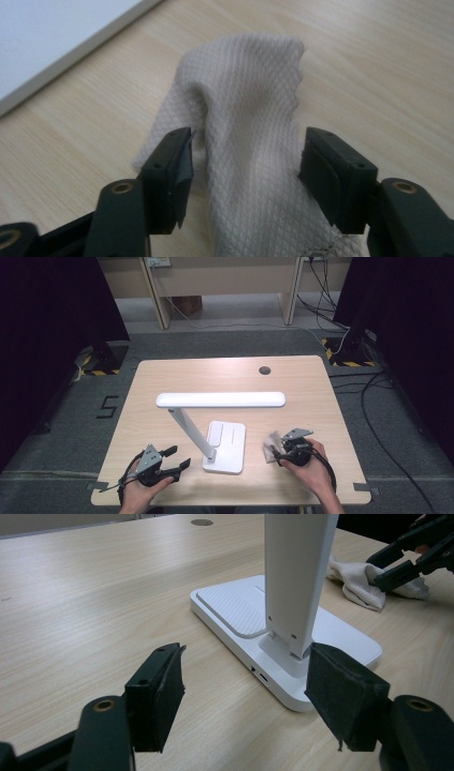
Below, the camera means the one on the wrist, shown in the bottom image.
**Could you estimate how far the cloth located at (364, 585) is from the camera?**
29.1cm

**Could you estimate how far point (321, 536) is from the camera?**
9.8cm

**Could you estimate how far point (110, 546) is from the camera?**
38.1cm

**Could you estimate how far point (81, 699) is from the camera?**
17.1cm

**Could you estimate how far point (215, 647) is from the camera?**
22.1cm

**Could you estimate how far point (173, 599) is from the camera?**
27.6cm

